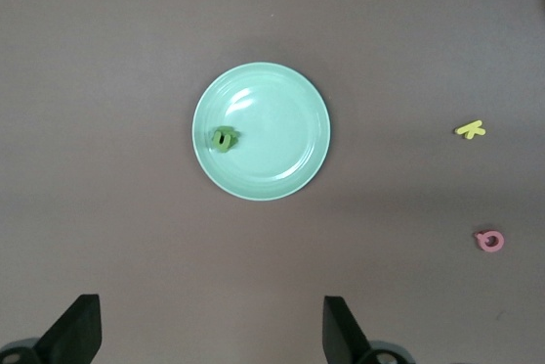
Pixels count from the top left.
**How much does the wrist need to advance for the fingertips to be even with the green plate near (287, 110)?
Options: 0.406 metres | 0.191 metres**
0.406 metres

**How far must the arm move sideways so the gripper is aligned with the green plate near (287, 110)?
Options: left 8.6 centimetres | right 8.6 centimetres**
right 8.6 centimetres

